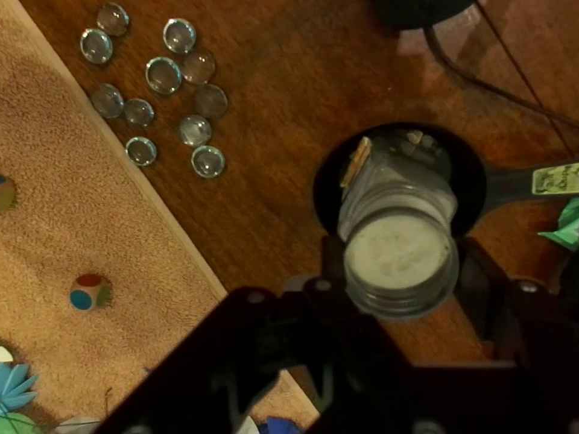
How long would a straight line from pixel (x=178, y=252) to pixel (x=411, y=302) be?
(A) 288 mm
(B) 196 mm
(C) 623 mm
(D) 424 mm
(B) 196 mm
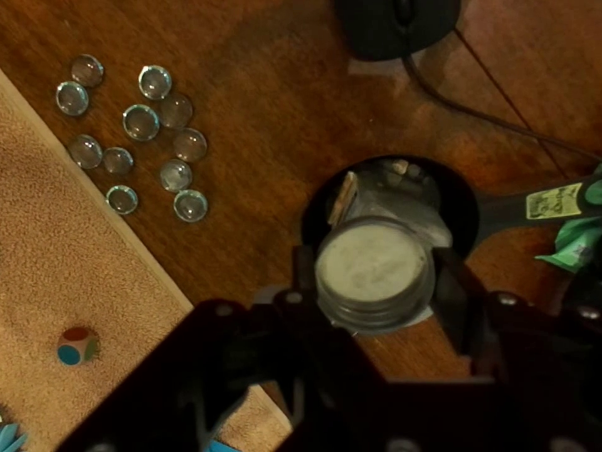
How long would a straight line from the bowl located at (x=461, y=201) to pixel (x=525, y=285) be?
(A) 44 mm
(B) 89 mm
(B) 89 mm
